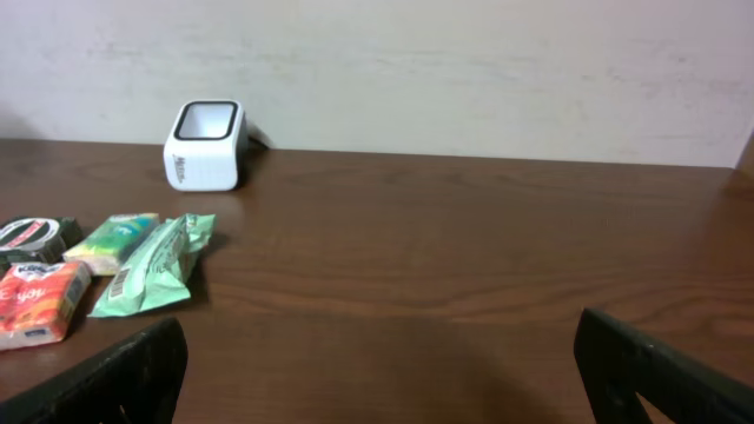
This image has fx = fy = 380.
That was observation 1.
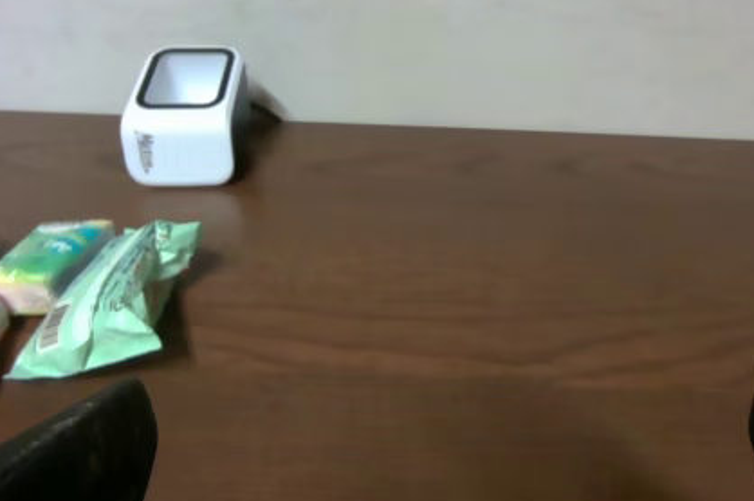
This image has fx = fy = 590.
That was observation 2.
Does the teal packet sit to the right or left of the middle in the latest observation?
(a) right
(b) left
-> (b)
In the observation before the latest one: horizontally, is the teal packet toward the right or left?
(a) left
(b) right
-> (a)
